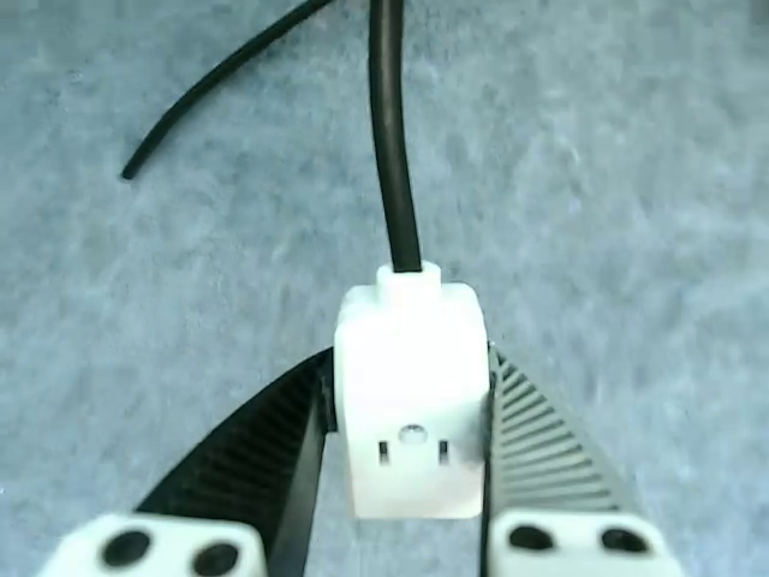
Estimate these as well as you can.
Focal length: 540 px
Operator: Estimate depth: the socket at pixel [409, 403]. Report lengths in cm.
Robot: 11.0
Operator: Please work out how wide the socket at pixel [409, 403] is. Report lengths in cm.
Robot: 3.1
